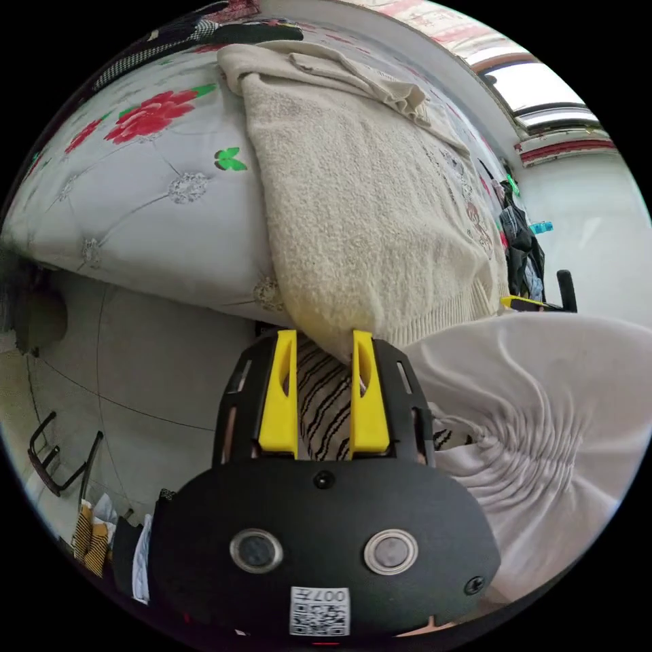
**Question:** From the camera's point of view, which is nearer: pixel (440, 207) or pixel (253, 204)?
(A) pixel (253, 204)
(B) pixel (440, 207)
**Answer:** A

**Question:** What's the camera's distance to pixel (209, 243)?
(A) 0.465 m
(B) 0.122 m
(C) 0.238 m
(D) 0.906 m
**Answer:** B

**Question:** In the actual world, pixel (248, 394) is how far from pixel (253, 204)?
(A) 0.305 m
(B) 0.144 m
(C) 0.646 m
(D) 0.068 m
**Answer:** B

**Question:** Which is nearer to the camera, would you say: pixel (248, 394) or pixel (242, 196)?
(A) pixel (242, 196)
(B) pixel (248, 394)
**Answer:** B

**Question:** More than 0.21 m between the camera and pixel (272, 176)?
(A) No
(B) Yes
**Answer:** A

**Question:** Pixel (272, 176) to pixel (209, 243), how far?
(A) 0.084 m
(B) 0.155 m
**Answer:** A

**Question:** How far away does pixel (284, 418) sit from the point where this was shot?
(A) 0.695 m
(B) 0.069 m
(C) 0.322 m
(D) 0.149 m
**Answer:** B

